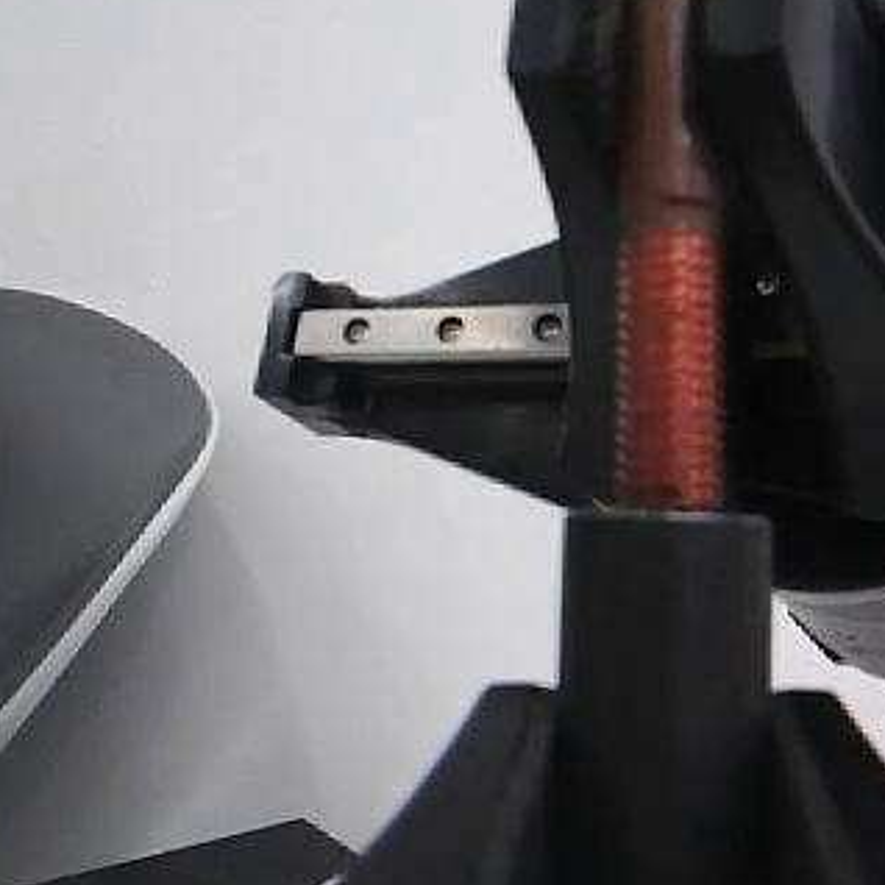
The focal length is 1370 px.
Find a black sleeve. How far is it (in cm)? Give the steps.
Pixel: (666, 719)
Opposite edges: (557, 736), (772, 736)
Apparent size = 772 - 557 = 215 px
Actual size ≈ 1.7 cm
Depth = focal length · actual size / apparent size = 1370 · 1.7 / 215 = 10.8 cm
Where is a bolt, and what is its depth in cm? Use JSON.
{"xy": [666, 357], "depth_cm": 11.2}
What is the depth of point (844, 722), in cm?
10.8
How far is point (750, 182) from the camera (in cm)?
12.0
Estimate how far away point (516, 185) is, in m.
0.79
